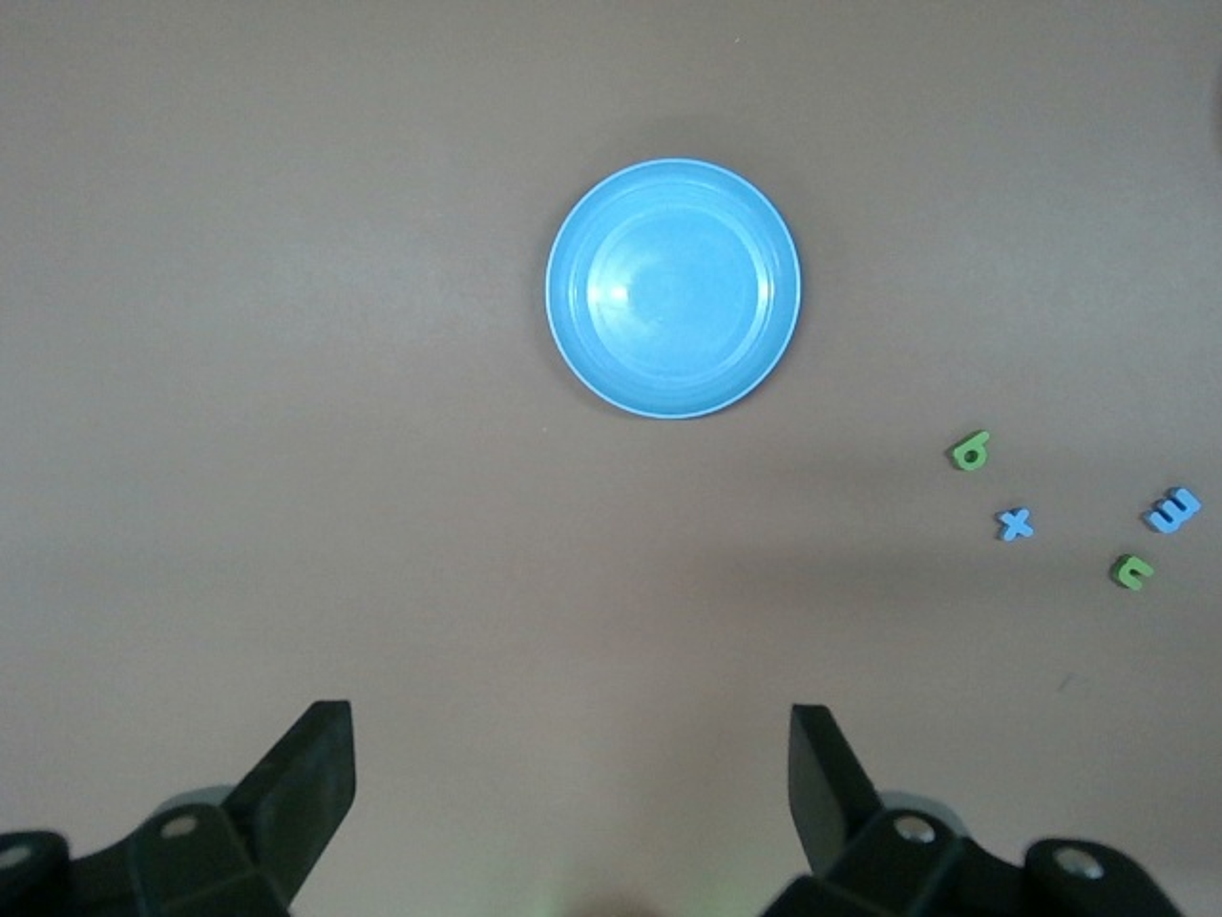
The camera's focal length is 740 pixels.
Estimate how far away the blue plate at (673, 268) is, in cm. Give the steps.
True size ≈ 19.9 cm
Opposite edges: (673, 159), (673, 417)
Size in pixels = 417 − 159 = 258 px
Distance = focal length × true size / size in pixels = 740 × 19.9 / 258 = 57.1 cm
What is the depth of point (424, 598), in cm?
64.6
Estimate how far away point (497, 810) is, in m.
0.67
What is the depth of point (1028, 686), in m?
0.64
